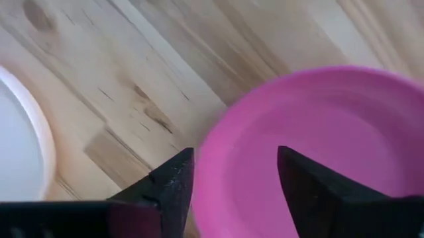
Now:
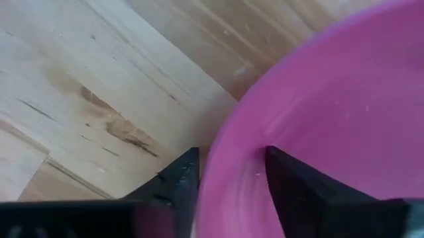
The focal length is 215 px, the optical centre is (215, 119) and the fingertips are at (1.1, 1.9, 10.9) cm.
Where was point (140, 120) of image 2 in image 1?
[166, 109]
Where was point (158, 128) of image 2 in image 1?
[175, 116]
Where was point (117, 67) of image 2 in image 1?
[158, 77]
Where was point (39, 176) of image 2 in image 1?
[97, 136]
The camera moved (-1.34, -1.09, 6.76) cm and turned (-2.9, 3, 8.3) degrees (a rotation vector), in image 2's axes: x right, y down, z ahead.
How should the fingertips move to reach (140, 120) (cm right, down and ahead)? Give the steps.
Same point in image 1: (166, 109)
Lens distortion: small, but the parallax is too slight for a reliable depth
Estimated depth ≈ 10.9 cm
Right of the camera = (x − centre x) × depth ÷ focal length = (140 − 215) × 10.9 ÷ 215 = -3.8 cm
Down from the camera = (y − centre y) × depth ÷ focal length = (120 − 119) × 10.9 ÷ 215 = 0.1 cm
Offset = (right, down, depth) − fingertips = (-3.8, 0.1, 10.9) − (1.1, 1.9, 10.9) = (-4.9, -1.8, 0.0) cm
Would the fingertips close on that exact spot? maybe
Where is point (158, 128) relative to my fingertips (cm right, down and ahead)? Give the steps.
Same point in image 1: (175, 116)
Lens distortion: small
Without the rotation = (175, 116) rotated by (2.9, -3, -8.3) degrees = (162, 112)
Parallax in y = 112 − 128 = -16 px
Pixels from centre = 112 − 119 = -7 px
Depth = (focal length × move down − pixels from centre × move ahead) ÷ parallax = (215 × (-1.09) − (-7) × 6.76) ÷ (-16) = (-234.35 − (-47.32)) ÷ (-16) = -187.03 ÷ (-16) = 11.7 cm
Right of the camera = (x − centre x) × depth ÷ focal length = (158 − 215) × 11.7 ÷ 215 = -3.1 cm
Down from the camera = (y − centre y) × depth ÷ focal length = (128 − 119) × 11.7 ÷ 215 = 0.5 cm
Offset = (right, down, depth) − fingertips = (-3.1, 0.5, 11.7) − (1.1, 1.9, 10.9) = (-4.2, -1.4, 0.8) cm
Would the fingertips close on that exact spot? maybe
